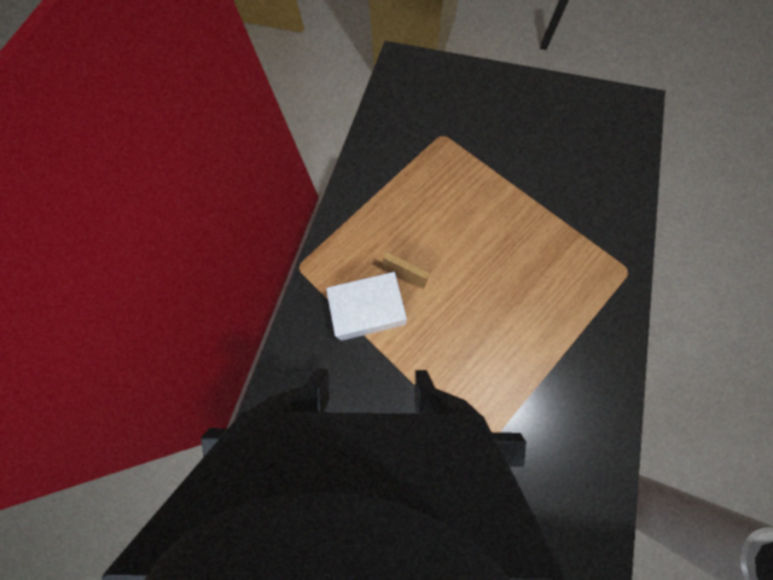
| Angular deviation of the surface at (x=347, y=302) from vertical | 90° |
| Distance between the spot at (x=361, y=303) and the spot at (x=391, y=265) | 3 inches |
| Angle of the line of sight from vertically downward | 16° |
